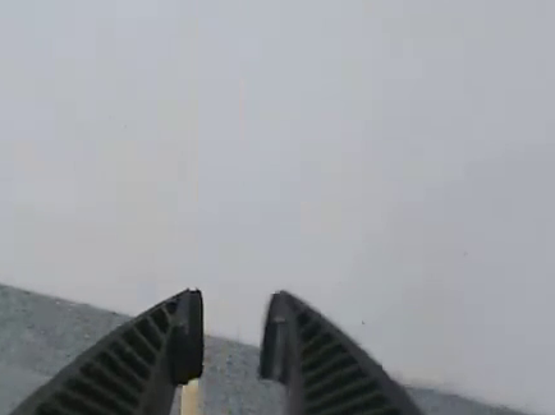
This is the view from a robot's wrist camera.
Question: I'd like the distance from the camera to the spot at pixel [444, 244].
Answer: 17.0 in

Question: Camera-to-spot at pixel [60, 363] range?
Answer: 17.3 in

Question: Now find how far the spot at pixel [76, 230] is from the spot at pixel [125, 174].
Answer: 3.0 in

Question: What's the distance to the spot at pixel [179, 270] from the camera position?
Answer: 18.9 in

